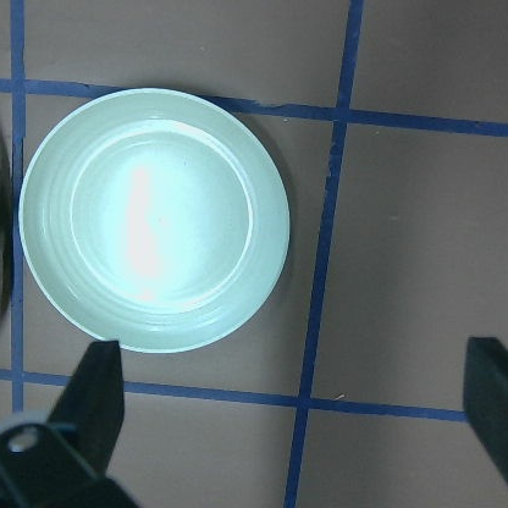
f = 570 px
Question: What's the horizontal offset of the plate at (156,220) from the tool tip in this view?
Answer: Maybe 0.089 metres to the left.

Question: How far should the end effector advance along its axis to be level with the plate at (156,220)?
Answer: Approximately 0.273 metres.

